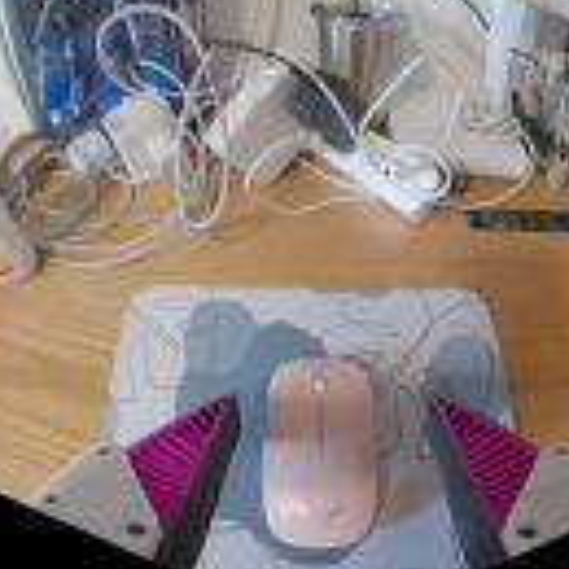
Of the two, the surface at (457, 566) and the surface at (124, 470), the one nearest the camera is the surface at (124, 470).
Measured from the camera, the surface at (488, 321) is 24.7 centimetres away.
The surface at (518, 470) lies at roughly 8.5 centimetres from the camera.
Measured from the camera, the farther of the surface at (172, 369) and the surface at (120, 37) is the surface at (120, 37).
